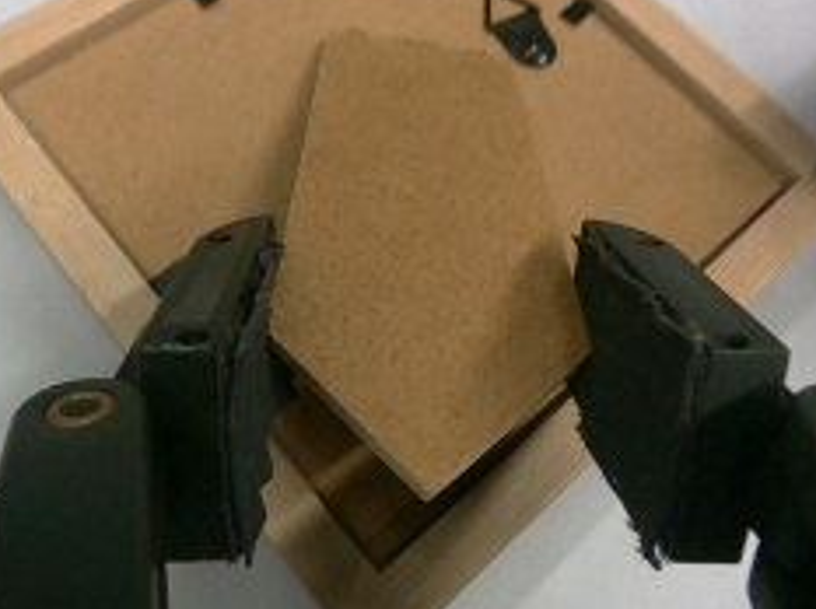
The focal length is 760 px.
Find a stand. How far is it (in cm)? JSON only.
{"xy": [411, 257], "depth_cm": 9.5}
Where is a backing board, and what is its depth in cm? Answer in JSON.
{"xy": [141, 99], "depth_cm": 13.5}
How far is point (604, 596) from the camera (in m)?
0.135
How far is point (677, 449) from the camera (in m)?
0.072
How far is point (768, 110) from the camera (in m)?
0.142
